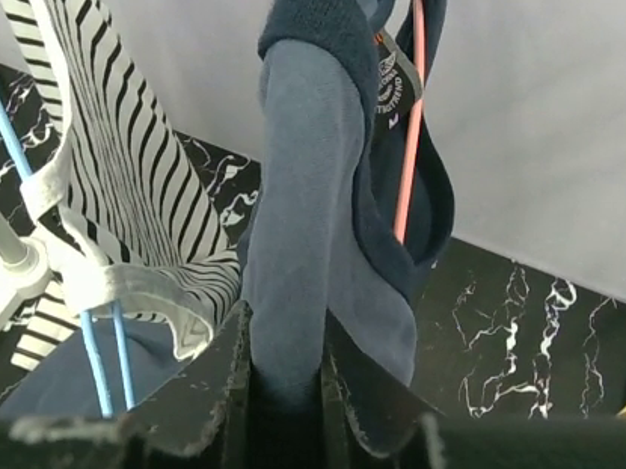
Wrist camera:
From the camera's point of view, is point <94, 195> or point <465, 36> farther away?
point <465, 36>
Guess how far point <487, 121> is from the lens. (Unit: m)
roughly 0.490m
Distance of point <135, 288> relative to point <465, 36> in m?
roughly 0.325m
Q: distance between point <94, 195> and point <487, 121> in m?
roughly 0.367m
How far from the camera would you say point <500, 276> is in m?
roughly 0.619m
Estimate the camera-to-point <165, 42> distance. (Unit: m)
roughly 0.575m
